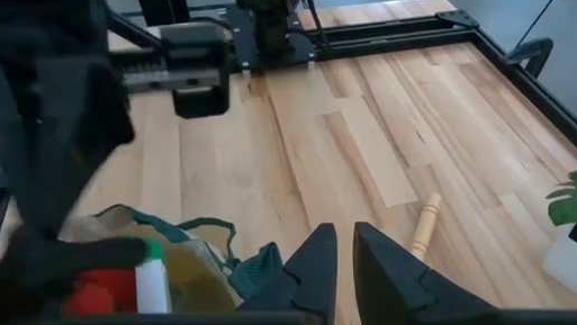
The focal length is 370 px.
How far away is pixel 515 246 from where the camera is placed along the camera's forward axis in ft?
1.244

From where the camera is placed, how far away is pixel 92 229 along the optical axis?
257 mm

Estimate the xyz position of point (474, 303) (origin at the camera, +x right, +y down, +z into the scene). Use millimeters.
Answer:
(32, 24, 59)

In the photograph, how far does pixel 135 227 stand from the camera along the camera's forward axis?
0.811ft

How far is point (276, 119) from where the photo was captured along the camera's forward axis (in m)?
0.528

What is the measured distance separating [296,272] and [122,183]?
436mm

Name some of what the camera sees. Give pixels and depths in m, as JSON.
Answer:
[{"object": "green spray bottle", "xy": [152, 288], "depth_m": 0.199}]

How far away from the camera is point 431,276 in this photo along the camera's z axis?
0.228 feet

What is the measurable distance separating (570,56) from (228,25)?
2.388 m

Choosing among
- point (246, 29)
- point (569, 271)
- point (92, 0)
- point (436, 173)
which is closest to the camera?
point (92, 0)

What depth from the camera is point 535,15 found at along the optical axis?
249.3 centimetres

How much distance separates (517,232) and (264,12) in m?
0.452

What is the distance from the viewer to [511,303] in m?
0.339

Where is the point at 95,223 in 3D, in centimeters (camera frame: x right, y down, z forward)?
(-13.2, 4.2, 25.5)

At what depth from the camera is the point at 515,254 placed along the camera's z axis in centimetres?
37.3

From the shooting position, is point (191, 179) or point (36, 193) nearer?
point (36, 193)

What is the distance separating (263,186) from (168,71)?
10.27 inches

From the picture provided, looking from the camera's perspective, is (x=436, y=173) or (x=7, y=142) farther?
(x=436, y=173)
